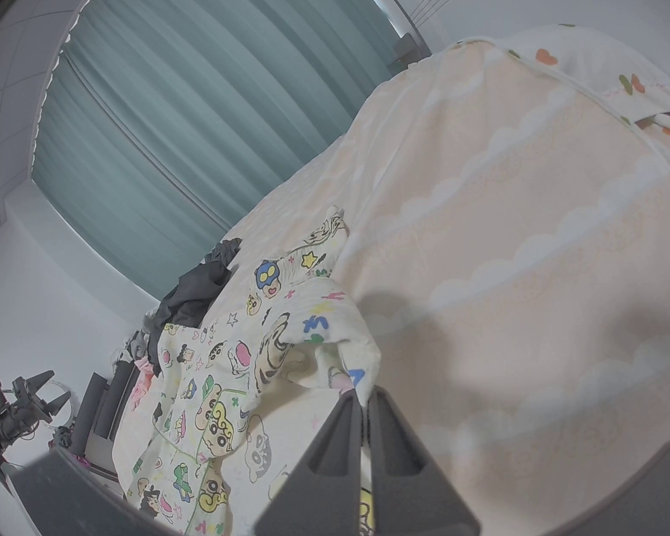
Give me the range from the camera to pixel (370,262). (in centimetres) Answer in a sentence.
The depth of pixel (370,262) is 18.1 centimetres.
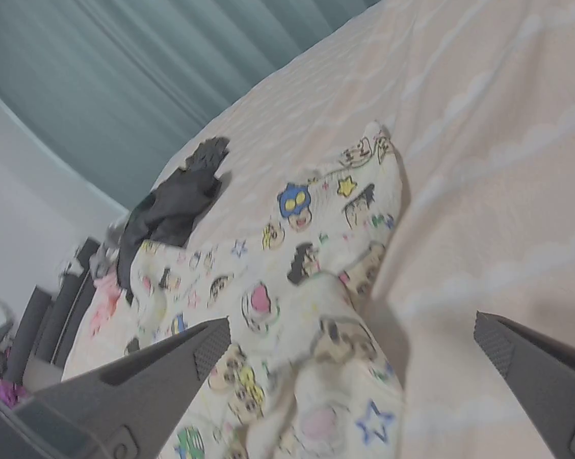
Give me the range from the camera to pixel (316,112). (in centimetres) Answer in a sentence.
The depth of pixel (316,112) is 47.6 centimetres.
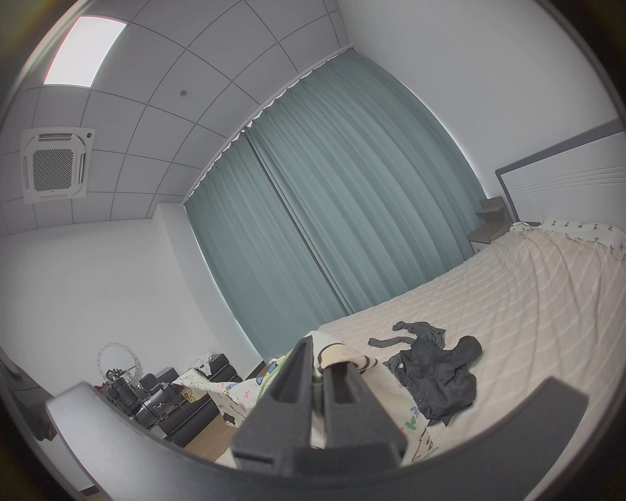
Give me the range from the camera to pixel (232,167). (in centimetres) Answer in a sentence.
The depth of pixel (232,167) is 191.9 centimetres.
